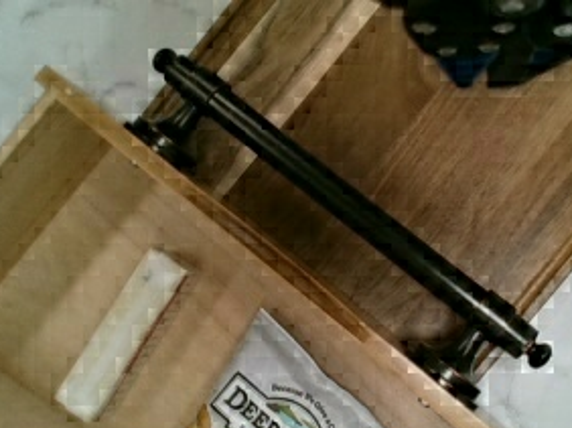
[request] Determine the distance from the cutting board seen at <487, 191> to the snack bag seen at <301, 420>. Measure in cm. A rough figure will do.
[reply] 20 cm.
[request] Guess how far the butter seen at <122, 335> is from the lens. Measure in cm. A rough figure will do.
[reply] 41 cm.
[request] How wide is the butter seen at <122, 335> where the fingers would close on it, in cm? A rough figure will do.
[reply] 3 cm.
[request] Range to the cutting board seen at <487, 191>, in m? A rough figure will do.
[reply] 0.44 m.
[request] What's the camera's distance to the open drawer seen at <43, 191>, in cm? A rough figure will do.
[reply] 43 cm.
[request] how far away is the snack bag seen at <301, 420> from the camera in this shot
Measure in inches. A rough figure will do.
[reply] 15 in.
